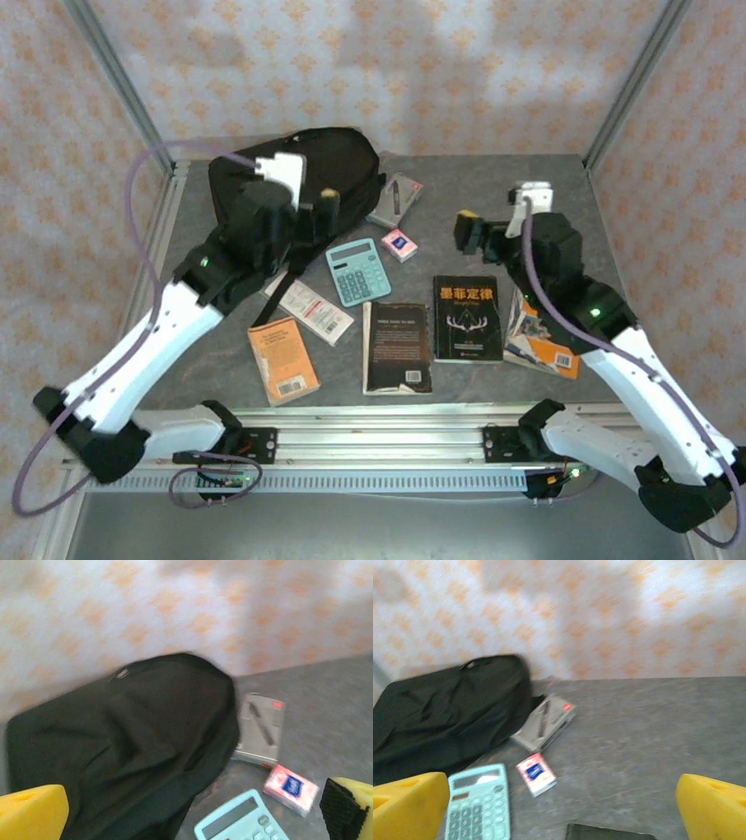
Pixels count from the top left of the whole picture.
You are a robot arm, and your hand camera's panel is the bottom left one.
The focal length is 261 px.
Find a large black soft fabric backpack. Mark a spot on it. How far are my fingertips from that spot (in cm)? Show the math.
Where the fingertips would meet: pixel (193, 791), depth ≈ 9.4 cm
Large black soft fabric backpack: pixel (128, 740), depth ≈ 40.7 cm
Forward = object depth − fingertip depth = 40.7 − 9.4 = 31.3 cm
Right of the fingertips ≈ -9.9 cm
Down from the fingertips ≈ 3.7 cm
Distance = √(forward² + right² + down²) = √(31.3² + (-9.9)² + 3.7²) = 33.0 cm
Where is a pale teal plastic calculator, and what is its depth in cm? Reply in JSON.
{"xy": [243, 826], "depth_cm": 39.1}
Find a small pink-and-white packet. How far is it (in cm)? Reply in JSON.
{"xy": [291, 788], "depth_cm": 42.7}
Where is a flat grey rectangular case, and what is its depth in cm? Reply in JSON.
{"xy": [261, 731], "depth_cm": 50.3}
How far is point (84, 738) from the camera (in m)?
0.43
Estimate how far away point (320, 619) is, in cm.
60.9
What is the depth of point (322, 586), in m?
0.55
